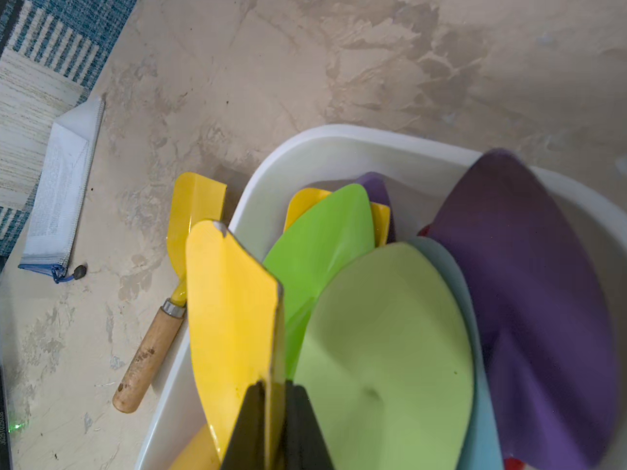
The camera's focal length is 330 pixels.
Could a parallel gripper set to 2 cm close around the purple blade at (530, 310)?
nope

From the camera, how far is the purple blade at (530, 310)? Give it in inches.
4.1

